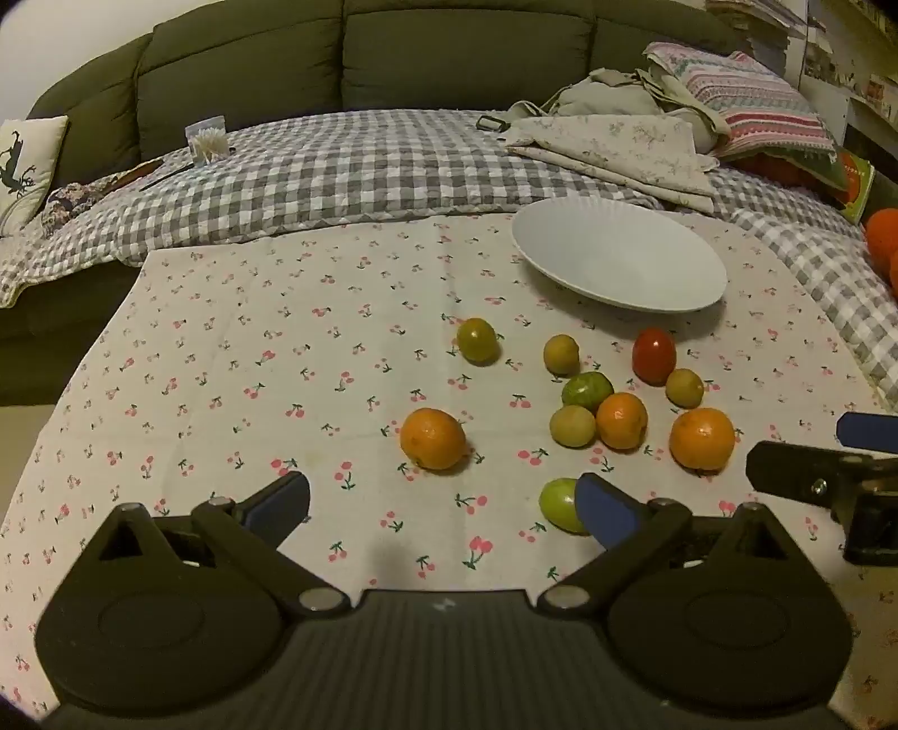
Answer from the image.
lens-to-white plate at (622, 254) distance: 39.6 centimetres
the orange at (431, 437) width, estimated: 3.7 centimetres
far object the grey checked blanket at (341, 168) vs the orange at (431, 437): the grey checked blanket
